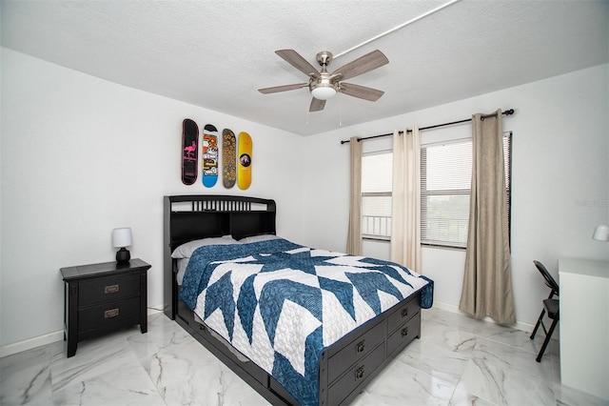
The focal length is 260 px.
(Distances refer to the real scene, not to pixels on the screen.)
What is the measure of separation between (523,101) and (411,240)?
1.99 meters

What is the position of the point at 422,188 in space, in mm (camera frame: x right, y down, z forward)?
(1620, -202, 3596)

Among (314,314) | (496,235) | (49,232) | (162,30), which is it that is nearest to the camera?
(314,314)

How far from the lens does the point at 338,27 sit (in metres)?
1.90

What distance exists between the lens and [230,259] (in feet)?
8.99

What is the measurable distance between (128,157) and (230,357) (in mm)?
2380

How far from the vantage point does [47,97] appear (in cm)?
246

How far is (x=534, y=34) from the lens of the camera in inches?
79.0

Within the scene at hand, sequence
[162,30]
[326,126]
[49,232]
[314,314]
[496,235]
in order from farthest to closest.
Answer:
[326,126] > [496,235] > [49,232] > [162,30] > [314,314]

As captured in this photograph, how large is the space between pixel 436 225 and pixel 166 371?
3.34m

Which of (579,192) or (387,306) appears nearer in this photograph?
(387,306)

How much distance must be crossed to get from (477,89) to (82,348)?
4.79 meters

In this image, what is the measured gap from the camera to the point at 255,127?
4234mm

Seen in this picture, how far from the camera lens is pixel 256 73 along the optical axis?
261 centimetres

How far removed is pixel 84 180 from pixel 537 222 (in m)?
4.72

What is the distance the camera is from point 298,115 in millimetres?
3859

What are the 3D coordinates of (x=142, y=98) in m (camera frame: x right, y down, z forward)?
(-1.88, -1.21, 3.05)

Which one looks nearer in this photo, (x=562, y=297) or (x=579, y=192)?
(x=562, y=297)

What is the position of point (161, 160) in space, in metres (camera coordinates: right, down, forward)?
(-1.75, -0.52, 3.21)

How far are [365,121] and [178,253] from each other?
3.24m

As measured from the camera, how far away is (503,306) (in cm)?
291

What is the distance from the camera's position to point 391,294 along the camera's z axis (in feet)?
7.10

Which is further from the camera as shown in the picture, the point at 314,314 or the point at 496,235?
the point at 496,235
